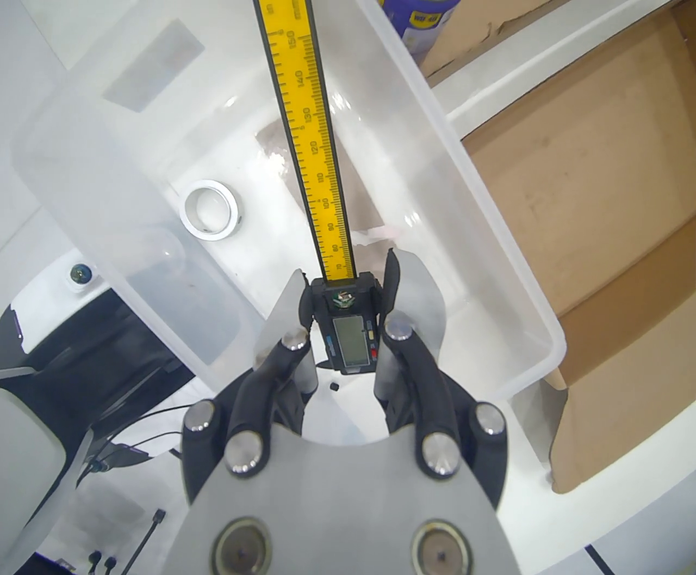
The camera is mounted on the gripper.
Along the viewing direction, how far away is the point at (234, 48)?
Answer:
It's roughly 16.7 centimetres from the lens.
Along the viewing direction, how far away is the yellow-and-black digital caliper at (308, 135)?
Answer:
It's roughly 8.5 centimetres from the lens.
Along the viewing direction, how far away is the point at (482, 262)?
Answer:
It's roughly 17.9 centimetres from the lens.
